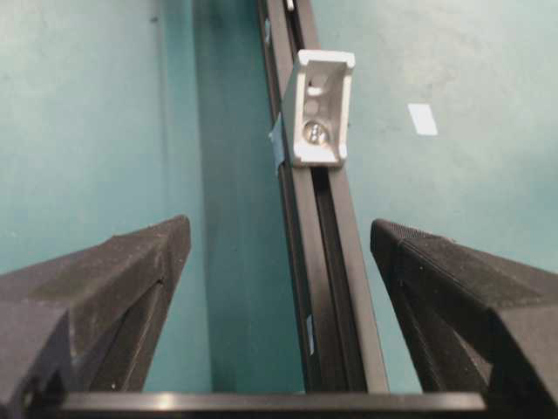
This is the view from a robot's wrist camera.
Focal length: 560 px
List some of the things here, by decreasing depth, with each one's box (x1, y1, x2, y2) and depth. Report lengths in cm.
white paper piece: [408, 104, 438, 136], 26.1 cm
blue tape piece: [269, 113, 284, 175], 20.9 cm
silver metal bracket: [282, 50, 355, 167], 19.4 cm
metal screw: [303, 121, 329, 145], 19.2 cm

